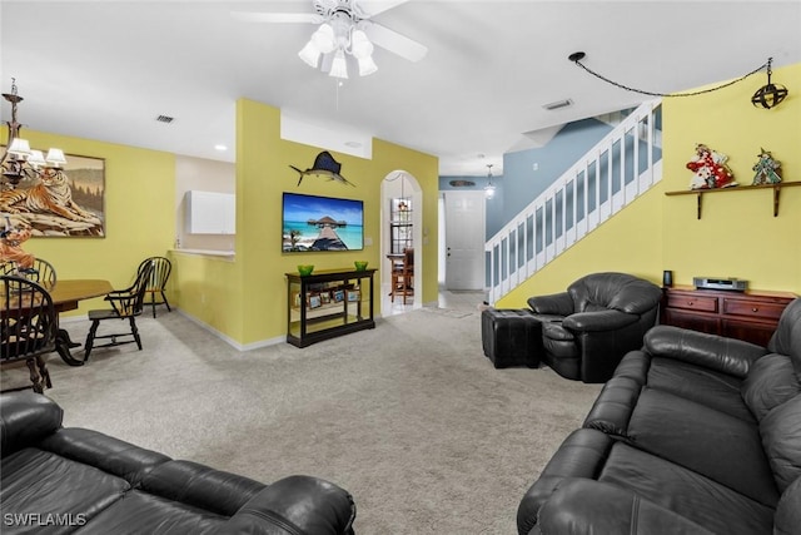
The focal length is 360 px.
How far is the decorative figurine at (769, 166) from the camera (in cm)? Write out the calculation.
Endpoints: (761, 147), (761, 185)
Actual size ~ 32.2 cm
Size in the image = 185 - 147 = 38 px
Depth = focal length * actual size / size in the image = 360 * 32.2 / 38 = 305.1 cm
